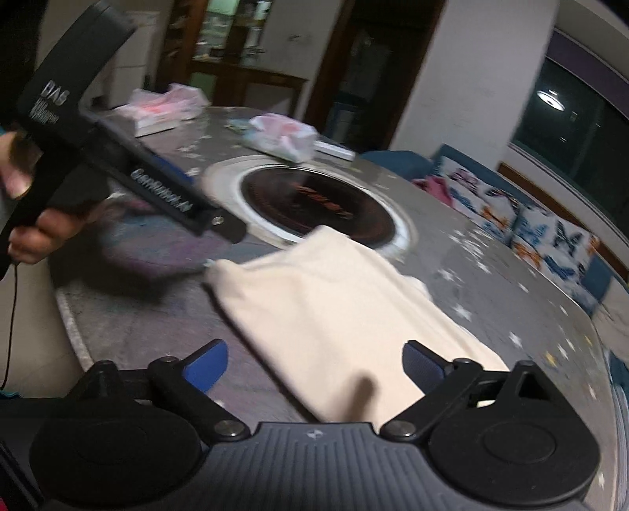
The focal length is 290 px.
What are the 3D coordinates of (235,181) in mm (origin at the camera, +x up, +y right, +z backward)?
(128, -110, -382)

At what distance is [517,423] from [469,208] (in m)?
1.78

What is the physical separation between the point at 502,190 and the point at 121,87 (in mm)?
4313

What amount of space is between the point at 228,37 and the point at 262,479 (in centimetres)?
367.5

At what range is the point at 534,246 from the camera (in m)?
1.41

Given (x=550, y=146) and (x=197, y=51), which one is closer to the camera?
(x=550, y=146)

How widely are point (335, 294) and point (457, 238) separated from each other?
34.7cm

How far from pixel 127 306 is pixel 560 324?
0.60m

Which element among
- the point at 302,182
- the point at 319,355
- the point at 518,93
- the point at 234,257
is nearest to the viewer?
the point at 319,355

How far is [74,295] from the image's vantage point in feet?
0.54

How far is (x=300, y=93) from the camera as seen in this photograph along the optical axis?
2.22 metres

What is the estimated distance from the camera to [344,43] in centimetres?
190.5

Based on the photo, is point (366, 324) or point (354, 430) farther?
point (366, 324)

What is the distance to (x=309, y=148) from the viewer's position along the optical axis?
50.9cm

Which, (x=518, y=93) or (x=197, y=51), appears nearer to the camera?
(x=518, y=93)

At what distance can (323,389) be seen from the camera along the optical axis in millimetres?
164

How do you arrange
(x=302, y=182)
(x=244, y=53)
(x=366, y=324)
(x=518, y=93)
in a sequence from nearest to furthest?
(x=366, y=324) < (x=302, y=182) < (x=518, y=93) < (x=244, y=53)

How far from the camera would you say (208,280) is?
0.733 ft

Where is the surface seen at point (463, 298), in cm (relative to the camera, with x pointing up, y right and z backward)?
(-3.0, 18.0, -32.1)

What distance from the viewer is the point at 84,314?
15.8 centimetres

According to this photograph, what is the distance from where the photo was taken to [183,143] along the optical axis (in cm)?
44.3

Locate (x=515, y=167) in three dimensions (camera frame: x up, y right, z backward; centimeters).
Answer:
(87.0, 163.9, -185.7)

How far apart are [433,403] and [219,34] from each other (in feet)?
16.90
